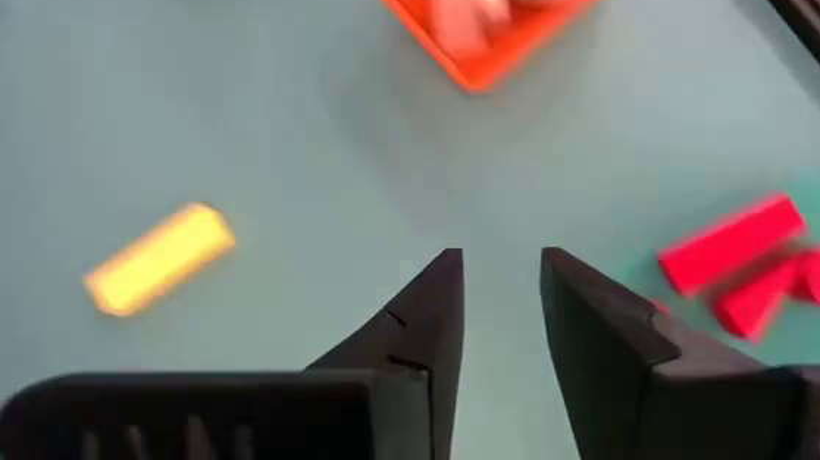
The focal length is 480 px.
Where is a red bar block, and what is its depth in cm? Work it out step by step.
Pixel: (700, 260)
Edge pixels: (667, 278), (795, 208)
Size in the image = √((795 − 667)² + (278 − 208)²) = 146 px
True size ≈ 8.8 cm
Distance from the camera = focal length × true size / size in the image = 480 × 8.8 / 146 = 28.9 cm
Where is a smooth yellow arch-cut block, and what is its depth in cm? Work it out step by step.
Pixel: (191, 238)
Edge pixels: (143, 237), (175, 284)
Size in the image = √((175 − 143)² + (284 − 237)²) = 57 px
True size ≈ 3.9 cm
Distance from the camera = focal length × true size / size in the image = 480 × 3.9 / 57 = 32.8 cm
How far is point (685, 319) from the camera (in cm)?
30.7
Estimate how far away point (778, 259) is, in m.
0.302
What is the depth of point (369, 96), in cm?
34.3
